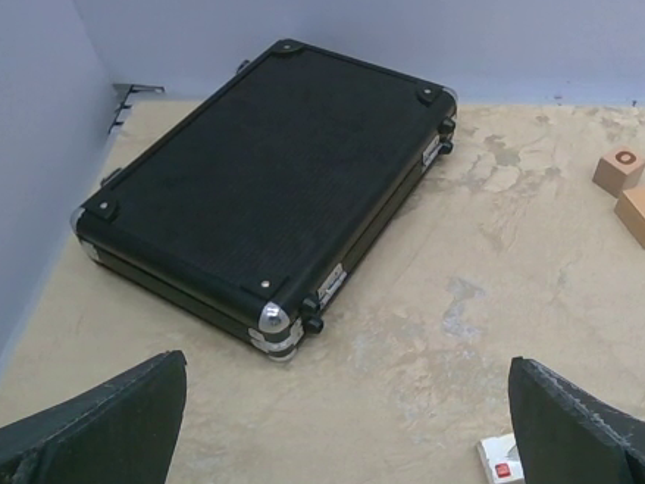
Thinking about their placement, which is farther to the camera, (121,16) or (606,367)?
(121,16)

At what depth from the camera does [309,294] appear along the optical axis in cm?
40.5

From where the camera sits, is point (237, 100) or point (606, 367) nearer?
point (606, 367)

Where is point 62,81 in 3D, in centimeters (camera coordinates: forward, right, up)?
(60.1, -25.6, 15.8)

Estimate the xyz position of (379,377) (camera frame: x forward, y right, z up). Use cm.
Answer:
(41.4, 4.2, -9.9)

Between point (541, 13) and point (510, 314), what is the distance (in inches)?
12.56

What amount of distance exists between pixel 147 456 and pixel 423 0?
0.55 meters

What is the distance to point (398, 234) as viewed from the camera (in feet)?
1.64

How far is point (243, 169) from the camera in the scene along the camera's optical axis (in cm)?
47.9

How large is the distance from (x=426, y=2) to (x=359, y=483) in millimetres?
453

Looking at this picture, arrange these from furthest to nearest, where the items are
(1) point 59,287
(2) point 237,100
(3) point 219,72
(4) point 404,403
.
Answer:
(3) point 219,72
(2) point 237,100
(1) point 59,287
(4) point 404,403

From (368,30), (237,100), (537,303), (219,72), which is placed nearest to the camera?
(537,303)

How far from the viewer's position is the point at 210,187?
46.9 centimetres

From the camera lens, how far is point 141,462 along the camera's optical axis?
0.12m

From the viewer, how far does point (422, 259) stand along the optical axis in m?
0.48

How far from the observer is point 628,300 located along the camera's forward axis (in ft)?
1.42

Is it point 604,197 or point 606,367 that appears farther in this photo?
point 604,197

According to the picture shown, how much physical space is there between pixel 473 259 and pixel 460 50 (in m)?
0.25

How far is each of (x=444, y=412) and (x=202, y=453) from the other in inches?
6.65

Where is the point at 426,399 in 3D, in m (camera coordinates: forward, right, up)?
(0.398, 0.074, -0.112)

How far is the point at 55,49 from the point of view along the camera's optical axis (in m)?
0.59

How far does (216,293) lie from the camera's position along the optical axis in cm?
40.6

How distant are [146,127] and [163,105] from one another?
0.04 meters
